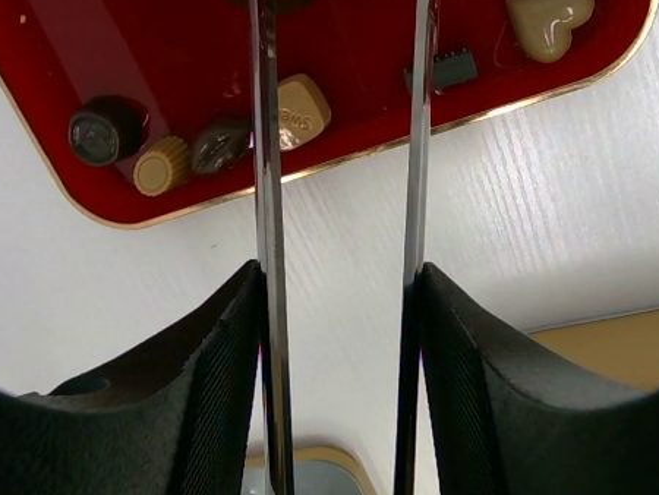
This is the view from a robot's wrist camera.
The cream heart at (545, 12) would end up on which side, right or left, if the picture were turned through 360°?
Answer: right
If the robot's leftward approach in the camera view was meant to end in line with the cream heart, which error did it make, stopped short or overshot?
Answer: overshot
